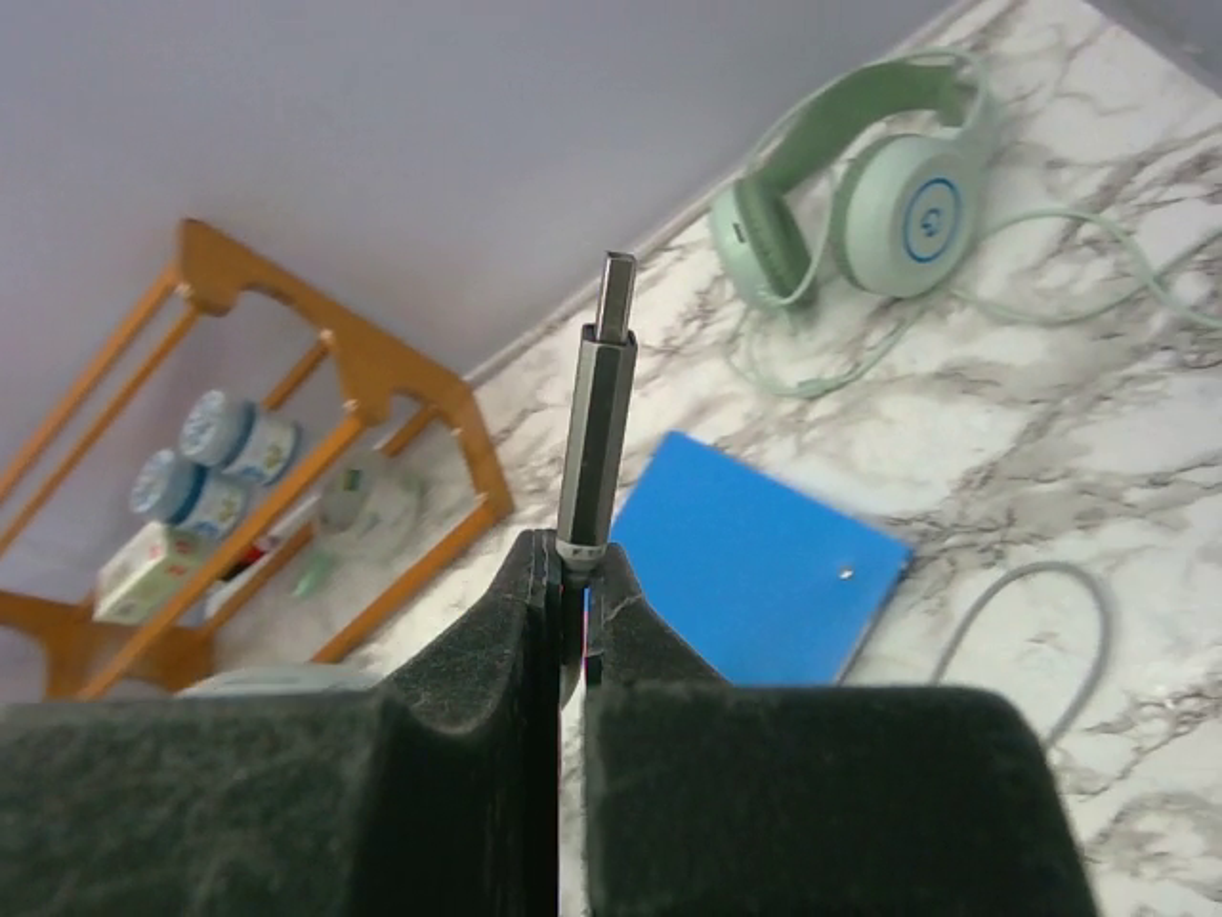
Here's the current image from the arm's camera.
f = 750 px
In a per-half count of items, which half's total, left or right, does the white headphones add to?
right
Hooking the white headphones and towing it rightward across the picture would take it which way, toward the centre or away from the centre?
away from the centre
